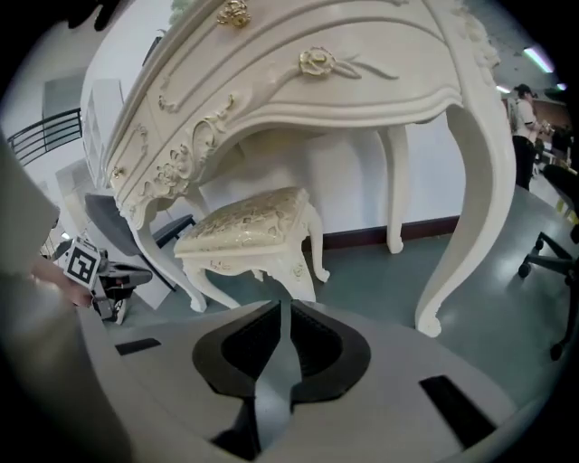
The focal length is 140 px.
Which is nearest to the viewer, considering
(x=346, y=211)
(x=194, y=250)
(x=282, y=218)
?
(x=282, y=218)

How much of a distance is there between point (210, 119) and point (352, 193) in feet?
1.805

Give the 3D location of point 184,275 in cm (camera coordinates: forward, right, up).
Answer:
(53.2, -47.6, -20.1)

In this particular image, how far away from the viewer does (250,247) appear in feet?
0.715

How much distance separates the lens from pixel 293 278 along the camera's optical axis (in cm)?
23.9

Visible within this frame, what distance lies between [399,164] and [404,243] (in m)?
0.404

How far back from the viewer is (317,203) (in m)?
0.598

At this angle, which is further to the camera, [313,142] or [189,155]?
[313,142]

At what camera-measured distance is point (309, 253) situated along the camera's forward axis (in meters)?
0.724

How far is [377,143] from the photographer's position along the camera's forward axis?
0.403 metres

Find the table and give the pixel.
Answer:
[362, 81]

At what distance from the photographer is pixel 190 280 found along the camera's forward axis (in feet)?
1.182

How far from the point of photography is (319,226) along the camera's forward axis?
450 millimetres

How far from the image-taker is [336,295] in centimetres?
49.3

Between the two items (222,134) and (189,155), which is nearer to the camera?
(222,134)

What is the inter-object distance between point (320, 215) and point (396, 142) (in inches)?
16.29

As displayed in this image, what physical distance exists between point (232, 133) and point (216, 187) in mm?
629

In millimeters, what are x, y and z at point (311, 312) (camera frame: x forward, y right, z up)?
(84, 16, -54)

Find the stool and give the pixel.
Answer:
(244, 222)
